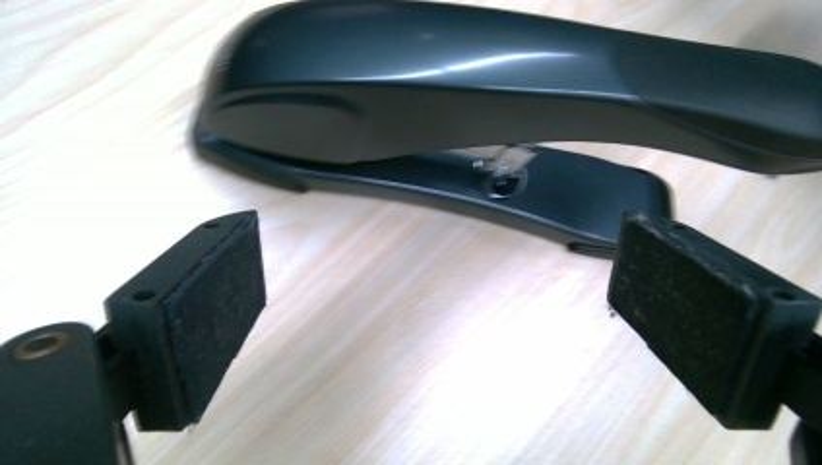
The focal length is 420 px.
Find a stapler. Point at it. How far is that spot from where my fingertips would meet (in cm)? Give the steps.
Where the fingertips would meet: at (448, 240), depth: about 11.2 cm
Stapler: at (386, 99), depth: about 13.5 cm
Forward = object depth - fingertip depth = 13.5 - 11.2 = 2.3 cm
Right of the fingertips: about -1.8 cm
Down from the fingertips: about -4.5 cm
Total distance = sqrt(forward^2 + right^2 + down^2) = sqrt(2.3^2 + (-1.8)^2 + (-4.5)^2) = 5.4 cm
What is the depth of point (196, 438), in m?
0.150
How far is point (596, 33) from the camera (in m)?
0.132
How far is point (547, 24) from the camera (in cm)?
13.3
